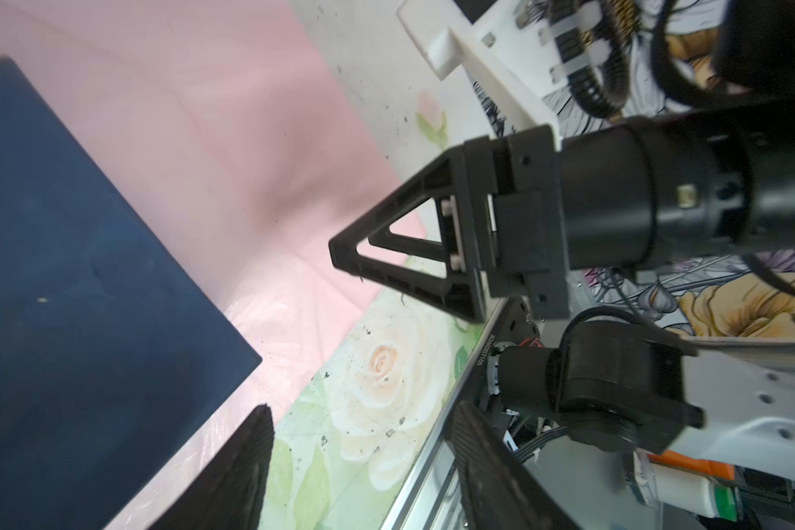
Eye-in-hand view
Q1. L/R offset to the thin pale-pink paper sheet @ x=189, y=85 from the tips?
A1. 4.5 in to the left

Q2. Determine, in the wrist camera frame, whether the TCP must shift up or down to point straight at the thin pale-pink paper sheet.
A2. up

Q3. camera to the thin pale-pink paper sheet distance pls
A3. about 8.0 in

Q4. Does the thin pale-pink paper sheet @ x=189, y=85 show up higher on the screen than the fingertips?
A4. yes

